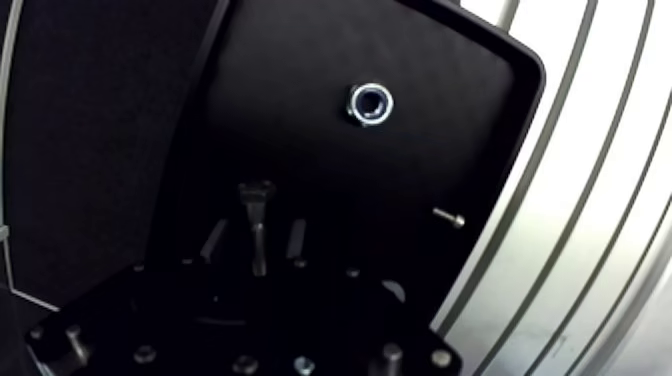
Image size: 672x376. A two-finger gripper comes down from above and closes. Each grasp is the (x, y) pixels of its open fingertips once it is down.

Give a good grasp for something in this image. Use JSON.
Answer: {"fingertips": [[346, 143], [385, 63]]}

